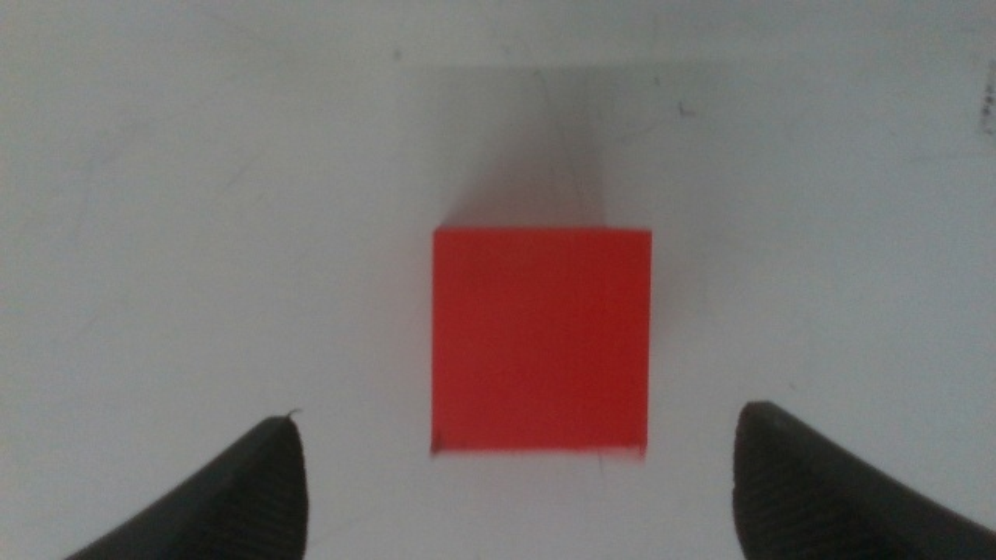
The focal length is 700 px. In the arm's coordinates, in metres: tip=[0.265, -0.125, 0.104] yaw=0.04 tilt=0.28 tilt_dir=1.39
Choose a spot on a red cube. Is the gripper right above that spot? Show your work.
Red cube: at (540, 343)
Going straight down, the gripper lands at: (512, 398)
Offset right in the picture ≈ 0.006 m
Offset up in the picture ≈ 0.012 m
Picture right, in the arm's axes = (cos(yaw), sin(yaw)) = (cos(0.04), sin(0.04)) = (0.999, 0.040)
Picture up, in the arm's axes = (-sin(yaw), cos(yaw)) = (-0.040, 0.999)
Move = offset right × picture right + offset up × picture up = 0.006 × (0.999, 0.040) + 0.012 × (-0.040, 0.999) = (0.006, 0.012) m
Goal = tip + move = (0.265, -0.125) + (0.006, 0.012) = (0.271, -0.113) m
Distance to move = √(0.006² + 0.012²) = 0.013 m
Lined up (within 0.02 m)? 0.013 < 0.02, so yes
